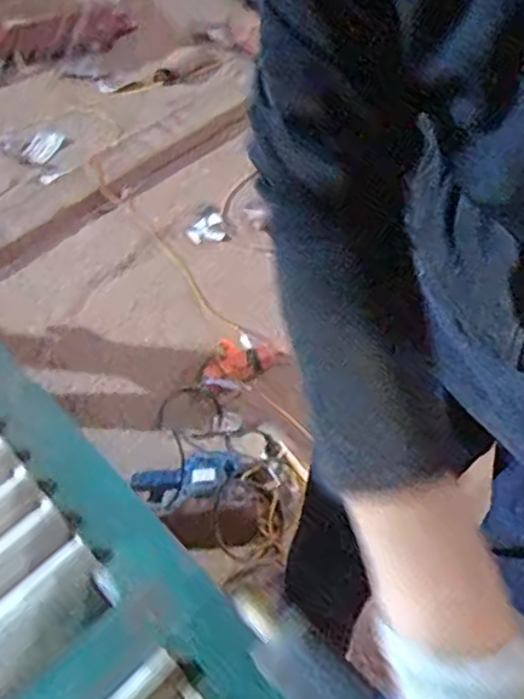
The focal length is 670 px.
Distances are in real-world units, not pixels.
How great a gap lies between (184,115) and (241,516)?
1.38m

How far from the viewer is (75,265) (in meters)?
1.78

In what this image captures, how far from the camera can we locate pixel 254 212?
182.1cm

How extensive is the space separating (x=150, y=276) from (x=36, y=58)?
1.39 metres

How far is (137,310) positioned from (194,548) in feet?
2.07

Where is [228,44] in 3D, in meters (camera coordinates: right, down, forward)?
(-0.124, -1.106, 2.311)

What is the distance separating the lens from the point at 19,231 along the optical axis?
1.89 metres

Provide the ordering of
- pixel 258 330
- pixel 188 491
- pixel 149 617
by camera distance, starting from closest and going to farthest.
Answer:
pixel 149 617 → pixel 188 491 → pixel 258 330

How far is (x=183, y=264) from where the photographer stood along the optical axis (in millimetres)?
1715

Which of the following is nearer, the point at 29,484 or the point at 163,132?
the point at 29,484

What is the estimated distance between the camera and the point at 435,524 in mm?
296

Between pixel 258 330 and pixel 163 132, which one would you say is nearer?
pixel 258 330

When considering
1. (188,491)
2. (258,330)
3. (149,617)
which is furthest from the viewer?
(258,330)

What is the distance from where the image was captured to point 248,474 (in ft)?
4.23

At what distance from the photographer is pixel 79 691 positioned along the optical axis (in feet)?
1.55

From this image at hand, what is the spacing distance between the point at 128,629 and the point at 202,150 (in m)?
1.74

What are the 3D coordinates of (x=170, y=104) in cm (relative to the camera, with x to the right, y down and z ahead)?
(-31.0, -82.4, 216.9)

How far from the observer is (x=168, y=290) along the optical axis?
166.4cm

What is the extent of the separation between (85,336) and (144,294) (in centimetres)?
17.5

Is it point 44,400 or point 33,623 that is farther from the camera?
point 44,400

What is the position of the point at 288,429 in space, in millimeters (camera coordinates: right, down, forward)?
(49, 145, 1301)

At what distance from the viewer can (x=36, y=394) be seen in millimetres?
613

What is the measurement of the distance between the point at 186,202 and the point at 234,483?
3.087 ft
